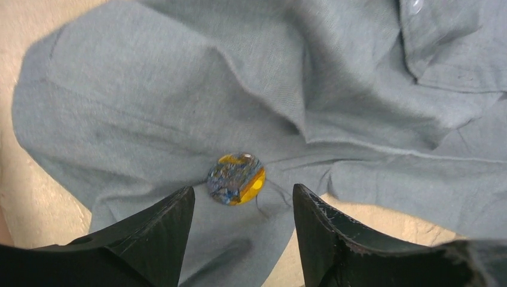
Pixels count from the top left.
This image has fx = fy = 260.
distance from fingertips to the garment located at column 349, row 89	8.5 centimetres.
